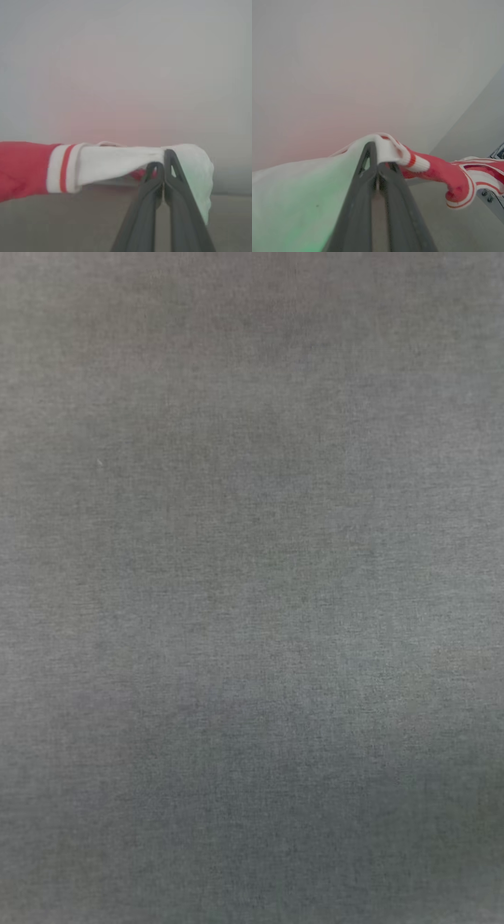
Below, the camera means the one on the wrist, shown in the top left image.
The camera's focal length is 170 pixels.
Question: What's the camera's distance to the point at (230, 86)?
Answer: ~30.1 centimeters

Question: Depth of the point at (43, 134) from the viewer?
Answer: ~51.8 centimeters

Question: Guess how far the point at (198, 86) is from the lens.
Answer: ~32.0 centimeters

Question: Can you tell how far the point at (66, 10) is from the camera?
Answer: ~30.4 centimeters

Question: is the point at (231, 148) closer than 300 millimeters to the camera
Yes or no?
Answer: No

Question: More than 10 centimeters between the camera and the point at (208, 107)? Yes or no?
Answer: Yes

